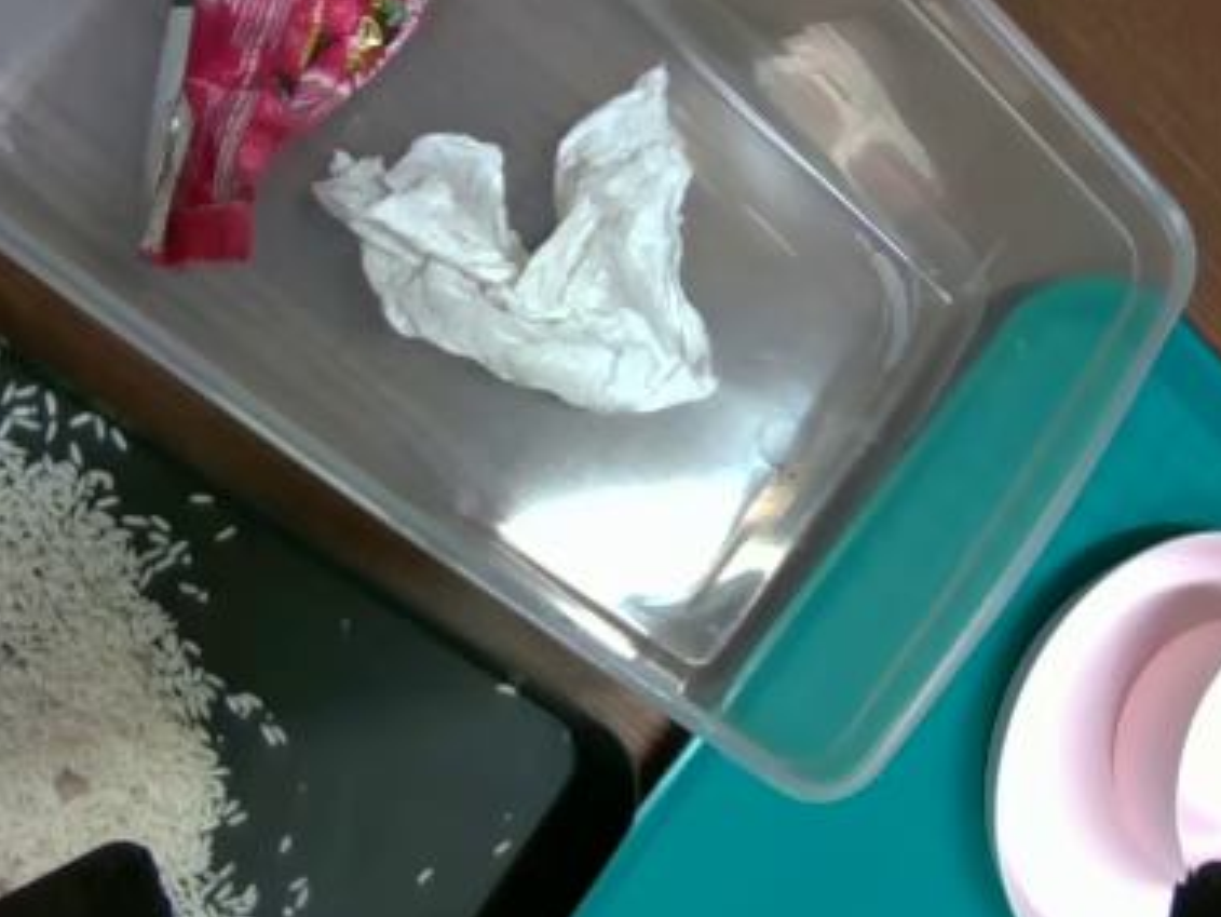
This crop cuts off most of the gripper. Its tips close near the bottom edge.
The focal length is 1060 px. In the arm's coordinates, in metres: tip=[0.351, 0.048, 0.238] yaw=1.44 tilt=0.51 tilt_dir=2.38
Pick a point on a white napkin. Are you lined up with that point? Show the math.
White napkin: at (574, 319)
Going straight down, the gripper lands at: (426, 598)
Error right in the image ~ 0.039 m
Error up in the image ~ 0.082 m
Image right, in the arm's axes = (cos(yaw), sin(yaw)) = (cos(1.44), sin(1.44)) = (0.130, 0.991)
Image up, in the arm's axes = (-sin(yaw), cos(yaw)) = (-0.991, 0.130)
Move = error right * image right + error up * image up = 0.039 * (0.130, 0.991) + 0.082 * (-0.991, 0.130) = (-0.076, 0.049) m
Goal = tip + move = (0.351, 0.048) + (-0.076, 0.049) = (0.275, 0.097) m
Length of the move = sqrt((-0.076)**2 + 0.049**2) = 0.090 m
Lined up (within 0.02 m)? 0.090 >= 0.02, so no
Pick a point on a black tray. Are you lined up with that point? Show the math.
Black tray: at (429, 769)
Going straight down, the gripper lands at: (426, 598)
Error right in the image ~ 0.000 m
Error up in the image ~ -0.054 m
Image right, in the arm's axes = (cos(yaw), sin(yaw)) = (cos(1.44), sin(1.44)) = (0.130, 0.991)
Image up, in the arm's axes = (-sin(yaw), cos(yaw)) = (-0.991, 0.130)
Move = error right * image right + error up * image up = 0.000 * (0.130, 0.991) + (-0.054) * (-0.991, 0.130) = (0.054, -0.007) m
Goal = tip + move = (0.351, 0.048) + (0.054, -0.007) = (0.405, 0.041) m
Length of the move = sqrt(0.054**2 + (-0.007)**2) = 0.054 m
Lined up (within 0.02 m)? 0.054 >= 0.02, so no
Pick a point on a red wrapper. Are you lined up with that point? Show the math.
Red wrapper: at (293, 21)
Going straight down, the gripper lands at: (426, 598)
Error right in the image ~ -0.037 m
Error up in the image ~ 0.158 m
Image right, in the arm's axes = (cos(yaw), sin(yaw)) = (cos(1.44), sin(1.44)) = (0.130, 0.991)
Image up, in the arm's axes = (-sin(yaw), cos(yaw)) = (-0.991, 0.130)
Move = error right * image right + error up * image up = -0.037 * (0.130, 0.991) + 0.158 * (-0.991, 0.130) = (-0.161, -0.016) m
Goal = tip + move = (0.351, 0.048) + (-0.161, -0.016) = (0.190, 0.032) m
Length of the move = sqrt((-0.161)**2 + (-0.016)**2) = 0.162 m
Lined up (within 0.02 m)? 0.162 >= 0.02, so no
